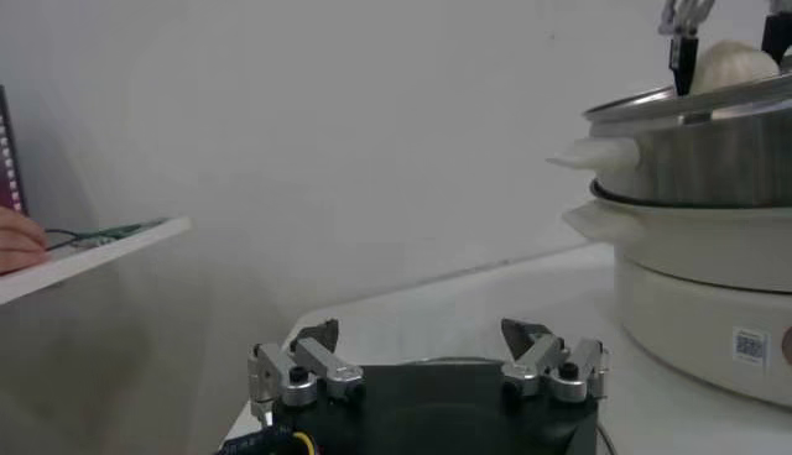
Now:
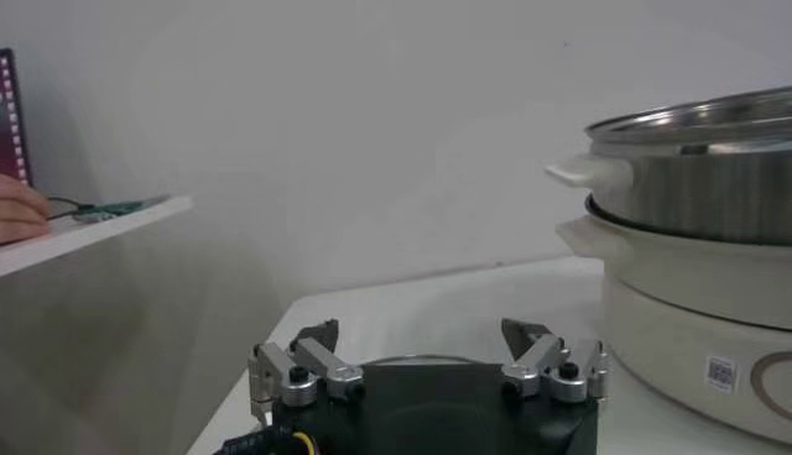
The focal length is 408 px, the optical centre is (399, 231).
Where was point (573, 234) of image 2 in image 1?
[581, 220]
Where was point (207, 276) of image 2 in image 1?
[210, 297]
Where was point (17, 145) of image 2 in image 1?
[12, 179]
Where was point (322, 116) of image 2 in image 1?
[315, 127]
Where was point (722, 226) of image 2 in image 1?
[735, 193]
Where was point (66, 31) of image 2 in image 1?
[55, 62]
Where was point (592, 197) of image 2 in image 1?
[596, 181]
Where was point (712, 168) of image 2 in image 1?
[718, 135]
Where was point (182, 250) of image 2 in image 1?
[183, 273]
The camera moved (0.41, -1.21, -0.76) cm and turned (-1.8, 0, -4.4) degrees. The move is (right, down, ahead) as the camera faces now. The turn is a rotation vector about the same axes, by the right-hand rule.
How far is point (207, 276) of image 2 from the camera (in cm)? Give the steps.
In image 1: (210, 297)
Lens distortion: small
With the camera's turn undone = (210, 297) rotated by (1.8, 0, 4.4) degrees = (207, 269)
Disparity in y = 269 - 276 = -7 px, too small to triangulate
Depth: about 72.2 cm
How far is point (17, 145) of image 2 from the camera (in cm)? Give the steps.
In image 1: (12, 179)
Lens distortion: small
With the camera's turn undone = (12, 179) rotated by (1.8, 0, 4.4) degrees = (15, 136)
Disparity in y = 136 - 145 = -9 px, too small to triangulate
Depth: about 64.2 cm
